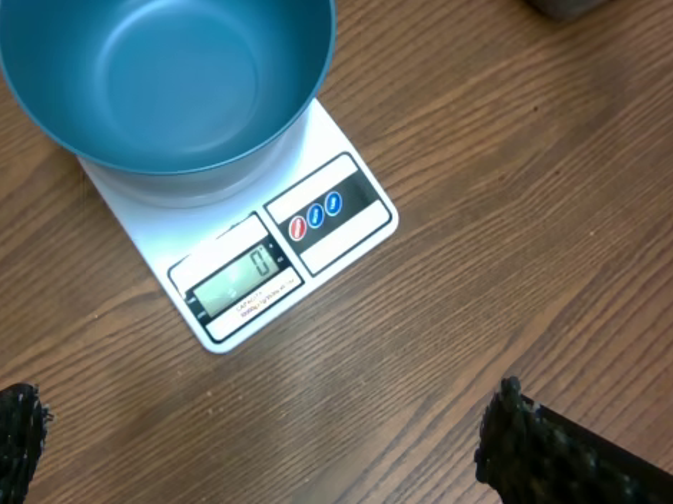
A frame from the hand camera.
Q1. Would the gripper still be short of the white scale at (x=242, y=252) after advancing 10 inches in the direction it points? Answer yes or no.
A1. No

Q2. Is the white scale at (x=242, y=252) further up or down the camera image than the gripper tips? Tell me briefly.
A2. The white scale at (x=242, y=252) is further up in the camera image.

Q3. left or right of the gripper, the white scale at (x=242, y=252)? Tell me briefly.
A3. The white scale at (x=242, y=252) lies to the gripper's left.

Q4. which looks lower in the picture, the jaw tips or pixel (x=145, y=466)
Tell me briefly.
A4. Pixel (x=145, y=466) is lower in the picture.

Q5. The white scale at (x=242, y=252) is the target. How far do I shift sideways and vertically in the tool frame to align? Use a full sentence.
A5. Move the gripper 0.7 inches to the left and 2.4 inches down.

